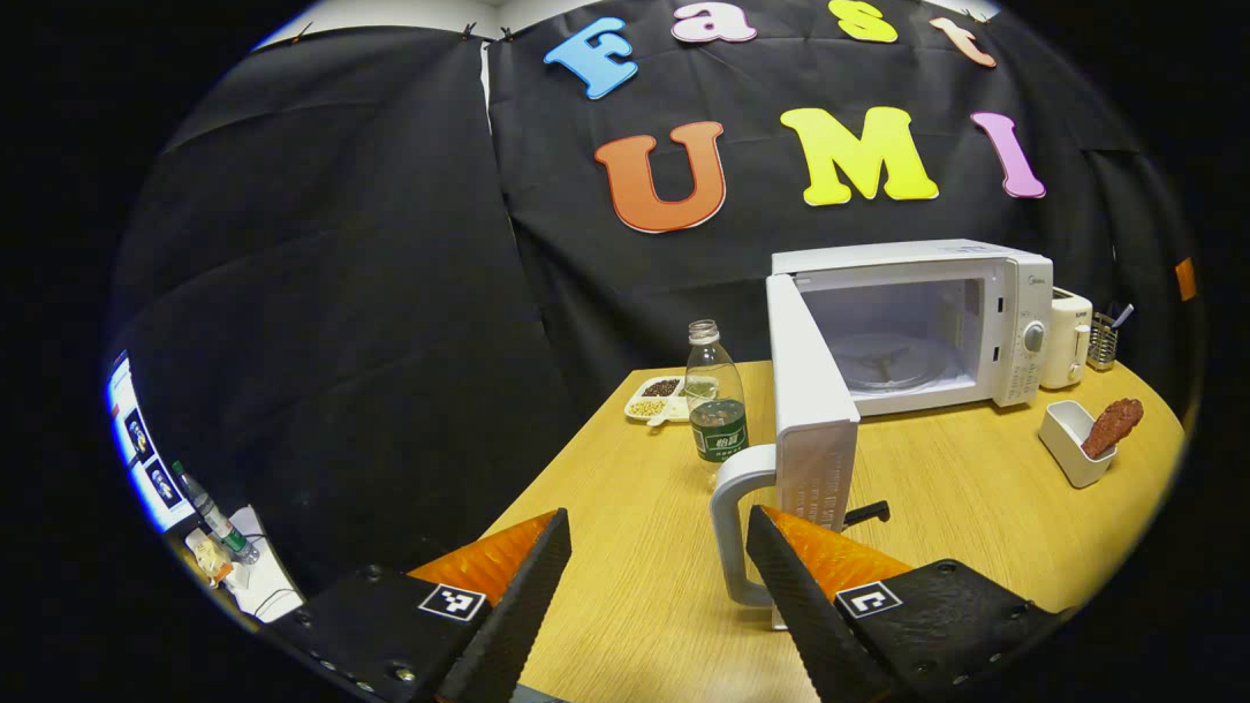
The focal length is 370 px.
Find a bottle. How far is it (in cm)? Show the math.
Position in the image: (712, 379)
Edges: (687, 405), (743, 394)
Size in the image = sqrt((743 - 687)^2 + (405 - 394)^2) = 57 px
Real size: about 5.6 cm
Distance = focal length * real size / size in the image = 370 * 5.6 / 57 = 36.4 cm
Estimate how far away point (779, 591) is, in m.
0.096
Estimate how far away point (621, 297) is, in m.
0.815
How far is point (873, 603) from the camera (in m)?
0.060
